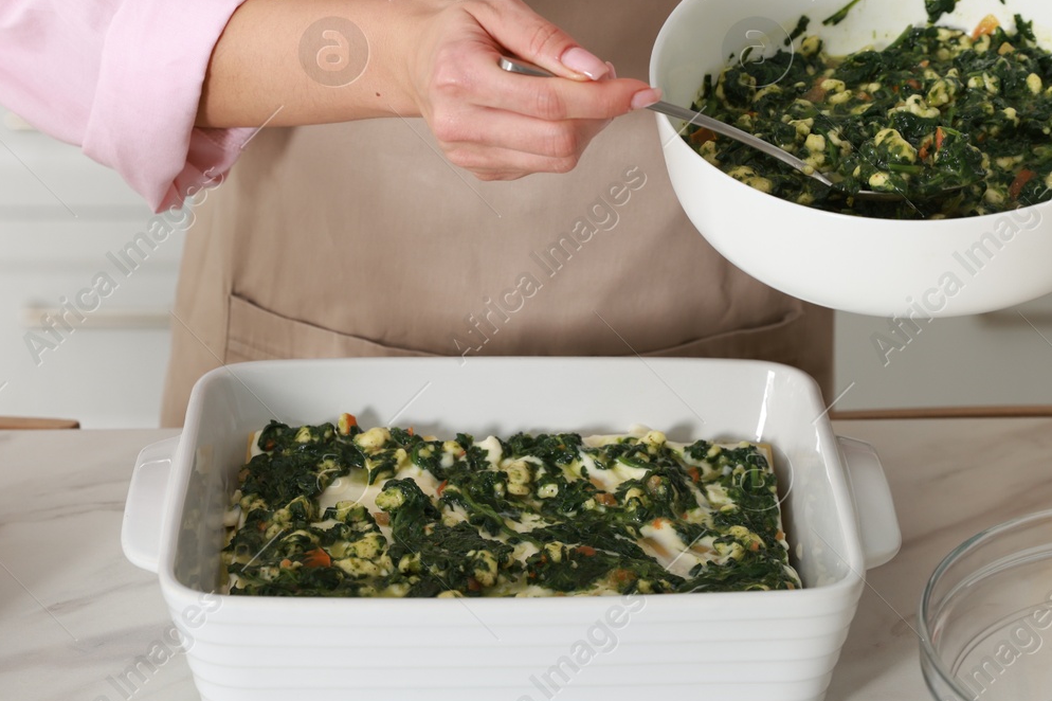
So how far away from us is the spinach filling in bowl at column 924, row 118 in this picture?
112 centimeters
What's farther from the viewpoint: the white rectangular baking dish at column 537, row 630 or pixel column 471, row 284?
pixel column 471, row 284
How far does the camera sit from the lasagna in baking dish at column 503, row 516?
107 centimeters
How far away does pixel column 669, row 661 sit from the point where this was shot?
97 centimeters
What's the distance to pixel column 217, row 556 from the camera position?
105 centimeters
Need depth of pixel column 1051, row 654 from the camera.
103 centimeters
